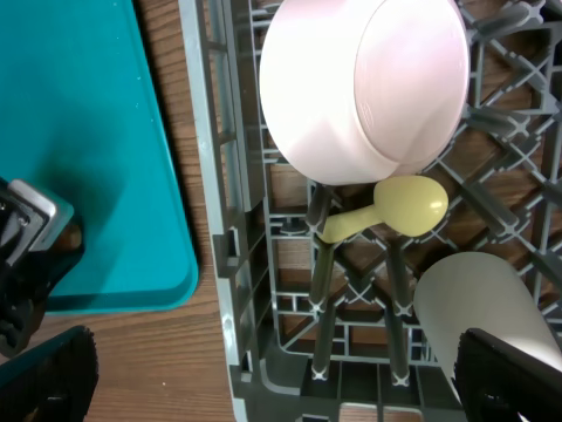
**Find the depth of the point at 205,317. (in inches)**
14.8in

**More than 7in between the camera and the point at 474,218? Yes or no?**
yes

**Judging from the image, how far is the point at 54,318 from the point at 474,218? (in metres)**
0.438m

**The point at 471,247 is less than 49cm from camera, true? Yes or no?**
yes

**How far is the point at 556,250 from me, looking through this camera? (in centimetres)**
27.4cm

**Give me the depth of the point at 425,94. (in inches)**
7.3in

